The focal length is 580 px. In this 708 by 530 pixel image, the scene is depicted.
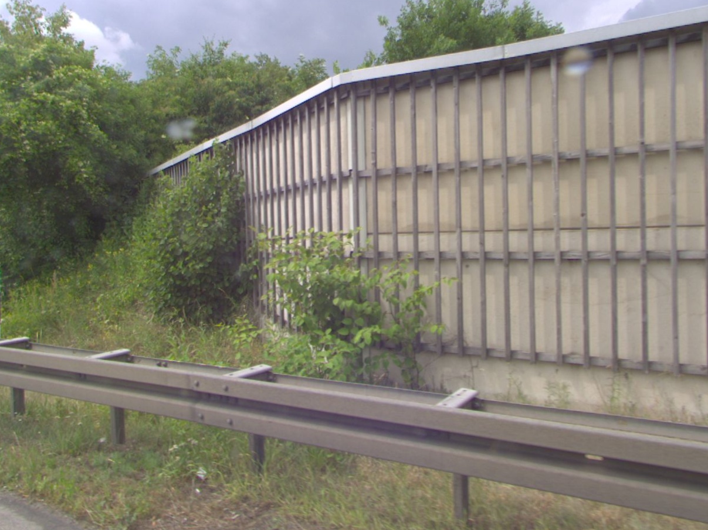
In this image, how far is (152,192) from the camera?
1218cm

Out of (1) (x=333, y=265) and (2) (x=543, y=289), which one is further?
(1) (x=333, y=265)

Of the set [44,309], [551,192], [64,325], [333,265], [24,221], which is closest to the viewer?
[551,192]

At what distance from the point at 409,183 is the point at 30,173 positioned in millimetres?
9484

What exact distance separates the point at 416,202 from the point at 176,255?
388 cm

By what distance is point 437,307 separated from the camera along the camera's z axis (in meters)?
5.14

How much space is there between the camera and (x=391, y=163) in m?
5.39

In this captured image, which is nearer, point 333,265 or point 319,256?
point 333,265

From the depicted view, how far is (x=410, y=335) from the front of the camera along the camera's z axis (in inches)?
194

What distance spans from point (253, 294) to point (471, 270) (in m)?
3.55

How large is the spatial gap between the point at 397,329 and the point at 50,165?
894 centimetres

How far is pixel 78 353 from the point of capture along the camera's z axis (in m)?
8.25

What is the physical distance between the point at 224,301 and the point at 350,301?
3.26 meters

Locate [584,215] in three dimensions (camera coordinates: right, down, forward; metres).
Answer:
(1.77, -0.37, 4.54)

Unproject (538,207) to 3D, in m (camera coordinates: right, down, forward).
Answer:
(1.51, -0.46, 4.80)

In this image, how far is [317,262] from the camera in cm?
554

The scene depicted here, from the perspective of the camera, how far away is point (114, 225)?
12292 millimetres

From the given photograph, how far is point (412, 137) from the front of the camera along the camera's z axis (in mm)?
5197

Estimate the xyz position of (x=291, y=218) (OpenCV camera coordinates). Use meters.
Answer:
(-0.74, -0.52, 6.70)

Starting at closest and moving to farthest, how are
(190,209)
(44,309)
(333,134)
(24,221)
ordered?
(333,134)
(190,209)
(44,309)
(24,221)

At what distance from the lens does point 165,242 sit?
7.59m

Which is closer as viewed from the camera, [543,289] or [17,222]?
[543,289]

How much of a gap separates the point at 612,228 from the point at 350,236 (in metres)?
2.31
